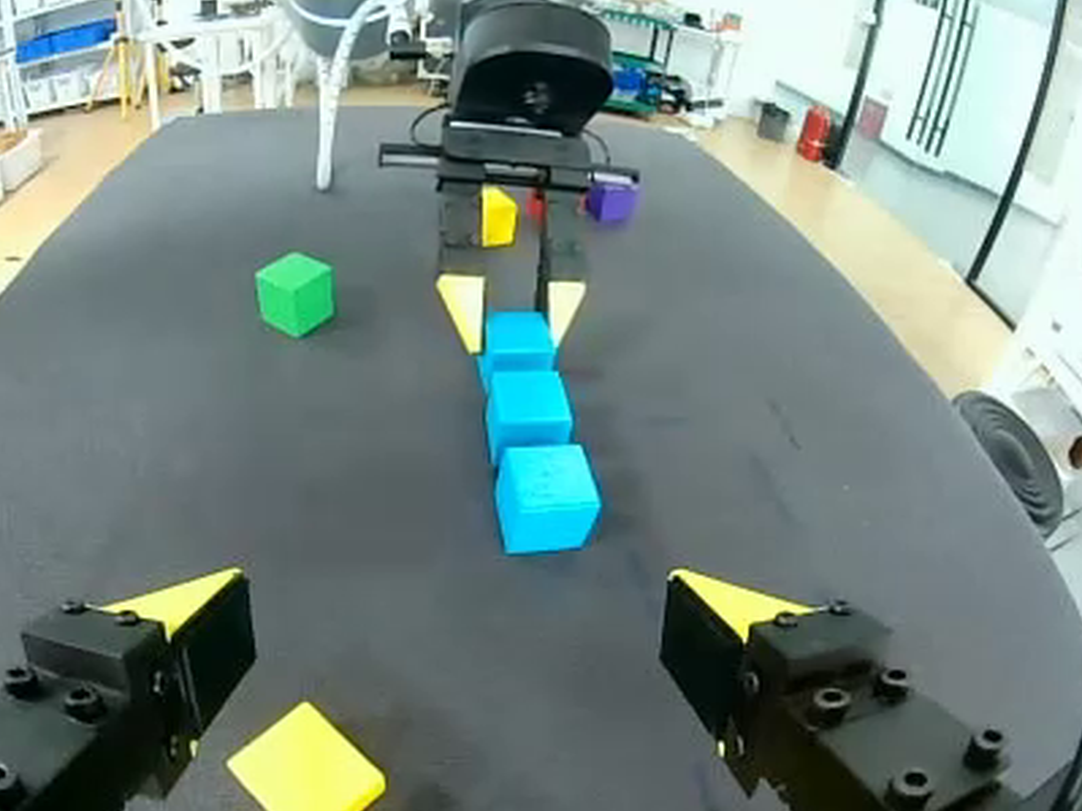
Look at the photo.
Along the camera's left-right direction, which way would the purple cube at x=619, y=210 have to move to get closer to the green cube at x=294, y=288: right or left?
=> left
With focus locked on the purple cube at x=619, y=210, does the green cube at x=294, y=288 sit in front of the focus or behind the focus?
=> in front of the focus
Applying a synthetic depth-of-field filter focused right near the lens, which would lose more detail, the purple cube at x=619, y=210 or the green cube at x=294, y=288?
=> the purple cube
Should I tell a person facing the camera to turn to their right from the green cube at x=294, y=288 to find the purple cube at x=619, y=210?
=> no
